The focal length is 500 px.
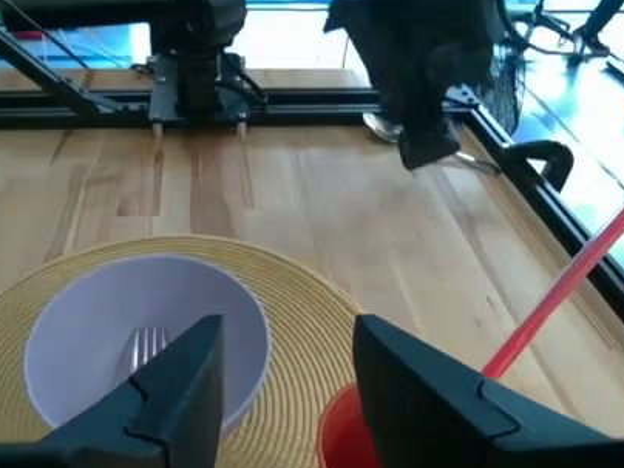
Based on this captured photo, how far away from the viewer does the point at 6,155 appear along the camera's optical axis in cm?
54.0

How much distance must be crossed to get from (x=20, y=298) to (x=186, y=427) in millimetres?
395

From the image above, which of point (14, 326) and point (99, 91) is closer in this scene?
point (14, 326)

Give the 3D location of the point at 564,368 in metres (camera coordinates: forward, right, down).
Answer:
(0.413, 0.194, 0.105)

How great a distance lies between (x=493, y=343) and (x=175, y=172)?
1.195ft

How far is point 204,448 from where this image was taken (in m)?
0.078

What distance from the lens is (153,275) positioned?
0.344 meters

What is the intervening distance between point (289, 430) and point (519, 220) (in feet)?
1.147

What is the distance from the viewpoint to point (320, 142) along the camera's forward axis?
2.077 feet

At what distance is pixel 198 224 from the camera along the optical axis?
19.34 inches

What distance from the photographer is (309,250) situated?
0.482 meters

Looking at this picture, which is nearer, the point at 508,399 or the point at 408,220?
the point at 508,399

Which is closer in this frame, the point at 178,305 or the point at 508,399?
the point at 508,399

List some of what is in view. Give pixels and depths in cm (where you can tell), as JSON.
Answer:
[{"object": "silver fork", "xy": [145, 345]}, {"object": "red straw", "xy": [587, 263], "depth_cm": 22.2}]

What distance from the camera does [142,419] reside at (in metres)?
0.060

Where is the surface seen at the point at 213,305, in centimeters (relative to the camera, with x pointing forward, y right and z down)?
(34.4, -6.9, 5.0)

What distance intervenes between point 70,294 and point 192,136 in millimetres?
345

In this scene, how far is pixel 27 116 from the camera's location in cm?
58.1
